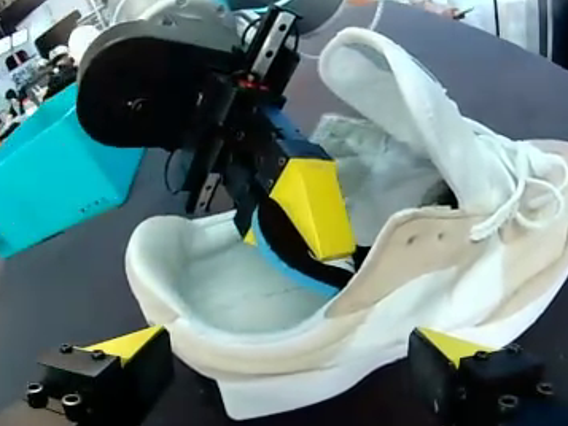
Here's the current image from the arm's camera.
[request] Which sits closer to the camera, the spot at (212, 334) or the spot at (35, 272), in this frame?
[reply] the spot at (212, 334)
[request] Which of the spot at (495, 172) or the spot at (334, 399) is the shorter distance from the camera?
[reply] the spot at (495, 172)
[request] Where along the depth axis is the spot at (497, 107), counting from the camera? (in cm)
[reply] 31.1cm
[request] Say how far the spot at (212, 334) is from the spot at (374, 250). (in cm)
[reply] 7.1cm
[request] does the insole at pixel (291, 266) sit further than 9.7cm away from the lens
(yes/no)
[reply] yes
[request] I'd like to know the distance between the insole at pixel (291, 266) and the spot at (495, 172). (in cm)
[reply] 9.3cm
